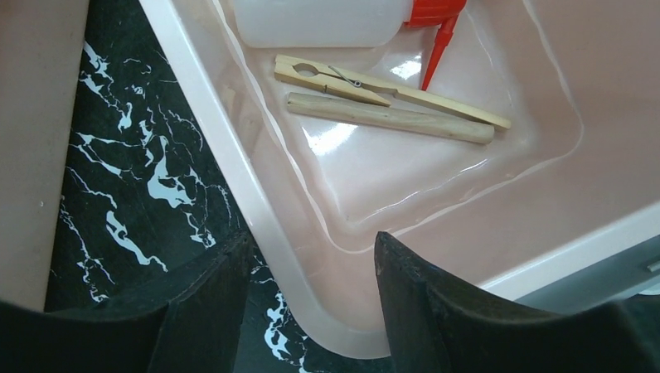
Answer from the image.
- Now determine: pixel (x=480, y=47) or pixel (x=240, y=314), which is farther from the camera? Reply in plain English.
- Probably pixel (x=480, y=47).
- Say how far pixel (x=480, y=47) is from pixel (x=54, y=309). Reply in plain English.
- Best guess: 0.392 meters.
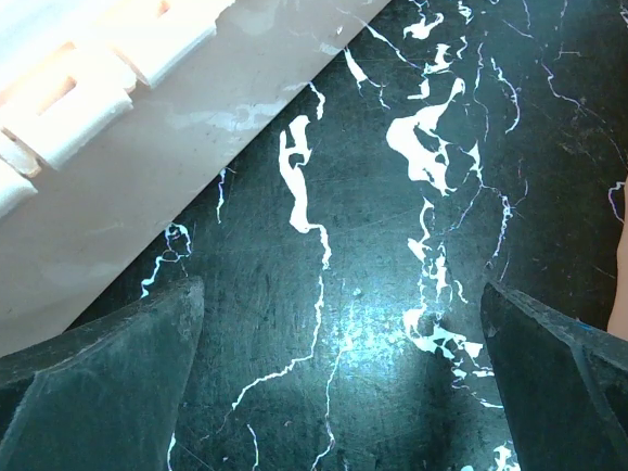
- Now determine: pixel (x=215, y=424) or pixel (x=456, y=66), which is farther from the camera? Reply in plain English.
- Probably pixel (x=456, y=66).
- Say how far pixel (x=218, y=394) is from pixel (x=133, y=203). Reply in plain English.
- Best guess: 0.071 meters.
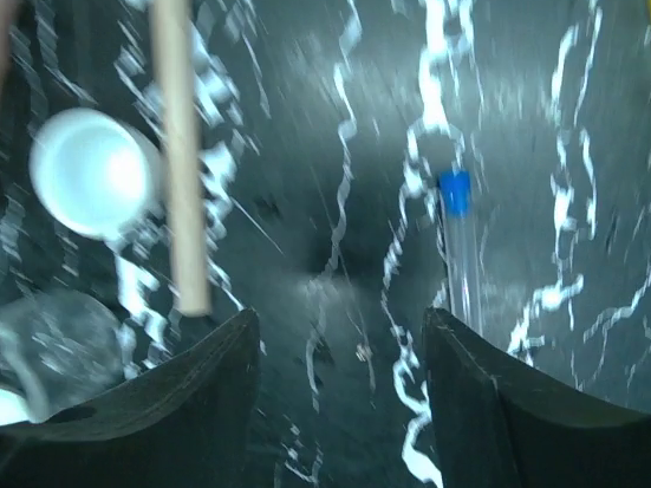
- Now determine: pixel (x=190, y=319) or pixel (x=526, y=80), which is farther from the camera? Reply in plain English.
- Probably pixel (x=190, y=319).
- Say how far pixel (x=438, y=389) is from pixel (x=620, y=137). Reply in plain English.
- Best guess: 0.152 meters.
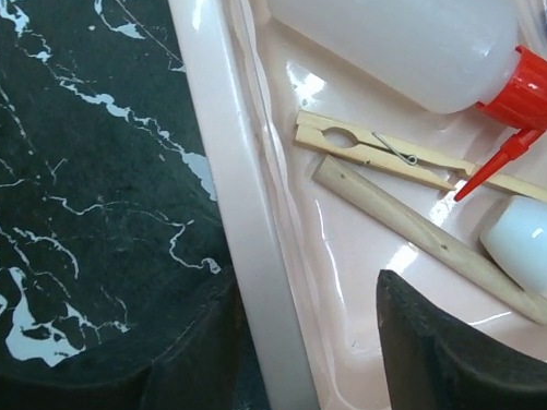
- Now determine: pixel (x=10, y=37) or pixel (x=516, y=116), which is farther from the camera? Reply in plain English.
- Probably pixel (x=10, y=37).
- Say how far pixel (x=132, y=380) is from pixel (x=61, y=153). Reply in plain English.
- Best guess: 0.214 meters.
